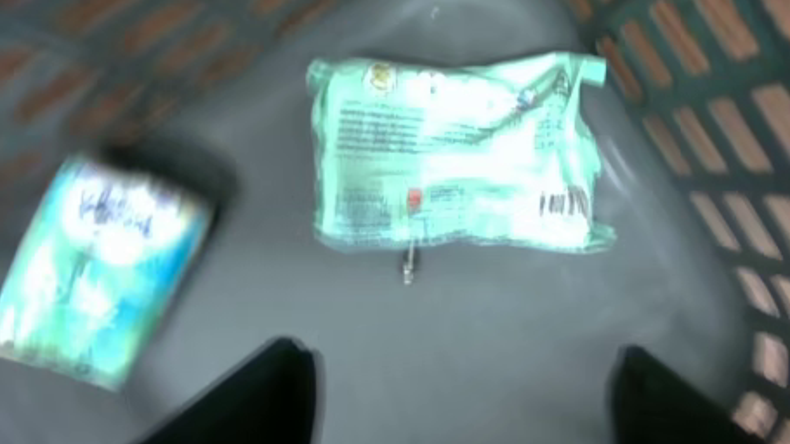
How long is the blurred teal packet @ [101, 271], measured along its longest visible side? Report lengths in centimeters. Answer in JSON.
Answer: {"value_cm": 7.9}
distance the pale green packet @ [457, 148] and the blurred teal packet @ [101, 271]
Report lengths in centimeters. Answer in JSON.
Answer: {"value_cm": 13.8}
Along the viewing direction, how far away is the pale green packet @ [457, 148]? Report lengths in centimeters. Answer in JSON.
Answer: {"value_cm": 21.6}
